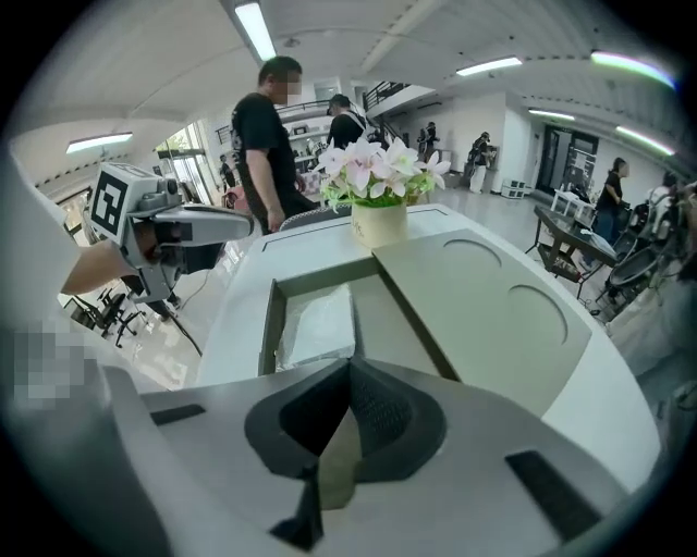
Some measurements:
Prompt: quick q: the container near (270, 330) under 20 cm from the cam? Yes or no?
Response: Yes.

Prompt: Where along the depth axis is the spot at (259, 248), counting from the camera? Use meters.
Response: 0.389 m.

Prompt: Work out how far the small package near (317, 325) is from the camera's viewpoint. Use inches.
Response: 7.2 in.

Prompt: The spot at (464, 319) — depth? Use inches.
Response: 4.9 in.

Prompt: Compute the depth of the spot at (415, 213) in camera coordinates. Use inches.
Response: 16.7 in.

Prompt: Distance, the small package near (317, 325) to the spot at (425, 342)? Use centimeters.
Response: 11.9 cm.

